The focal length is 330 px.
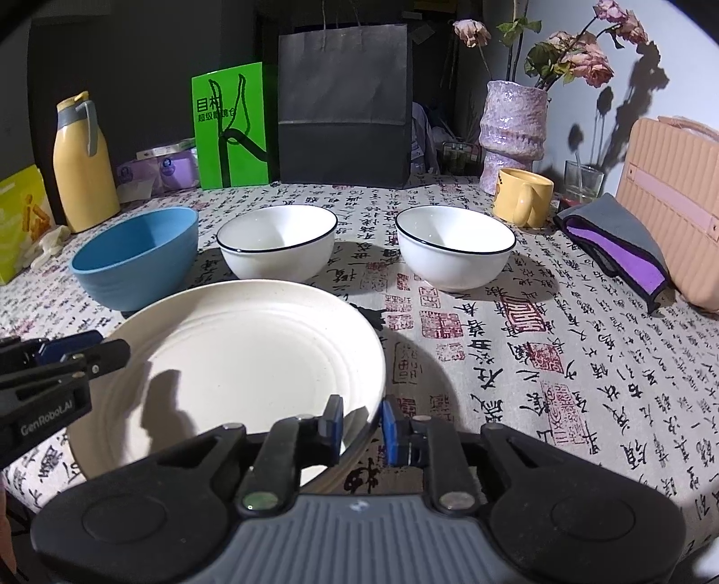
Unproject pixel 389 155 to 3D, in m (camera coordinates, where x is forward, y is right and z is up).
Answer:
(0.574, 0.056, 0.320)

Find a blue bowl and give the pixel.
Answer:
(135,256)

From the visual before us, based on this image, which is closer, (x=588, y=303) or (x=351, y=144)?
(x=588, y=303)

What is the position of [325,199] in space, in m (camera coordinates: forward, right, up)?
(0.555, -0.061, 0.218)

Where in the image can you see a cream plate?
(243,351)

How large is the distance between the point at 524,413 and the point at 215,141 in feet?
2.462

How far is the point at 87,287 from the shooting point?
236mm

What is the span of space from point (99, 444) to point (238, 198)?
1.819 ft

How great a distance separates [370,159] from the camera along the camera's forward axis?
0.589 meters

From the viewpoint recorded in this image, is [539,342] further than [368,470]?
Yes

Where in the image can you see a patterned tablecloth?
(539, 360)

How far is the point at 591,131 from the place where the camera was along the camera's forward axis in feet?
2.286

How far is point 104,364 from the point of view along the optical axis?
162mm

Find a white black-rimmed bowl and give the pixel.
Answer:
[277,245]

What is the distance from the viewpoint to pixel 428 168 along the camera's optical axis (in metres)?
1.247

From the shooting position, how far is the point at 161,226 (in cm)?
34.7

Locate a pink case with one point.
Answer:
(674, 207)

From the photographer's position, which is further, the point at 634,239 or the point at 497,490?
the point at 634,239

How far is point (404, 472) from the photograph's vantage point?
0.177 m

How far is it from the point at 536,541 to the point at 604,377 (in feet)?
0.853

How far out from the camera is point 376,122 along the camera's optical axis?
54.2cm

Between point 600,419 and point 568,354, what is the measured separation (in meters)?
0.072
